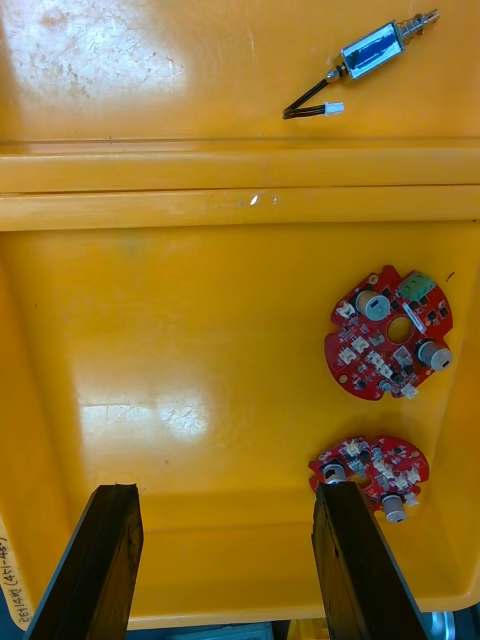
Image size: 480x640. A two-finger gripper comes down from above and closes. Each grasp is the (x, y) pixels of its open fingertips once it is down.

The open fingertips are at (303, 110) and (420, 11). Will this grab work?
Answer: No

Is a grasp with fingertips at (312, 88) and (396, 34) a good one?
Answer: No

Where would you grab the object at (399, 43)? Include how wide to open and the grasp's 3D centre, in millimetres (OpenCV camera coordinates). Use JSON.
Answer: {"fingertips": [[341, 23], [367, 97]], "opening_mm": 38, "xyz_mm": [65, -130, 203]}

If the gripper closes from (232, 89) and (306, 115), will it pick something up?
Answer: No

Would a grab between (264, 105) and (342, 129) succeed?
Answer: Yes

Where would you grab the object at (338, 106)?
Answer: [[304, 86], [306, 143]]

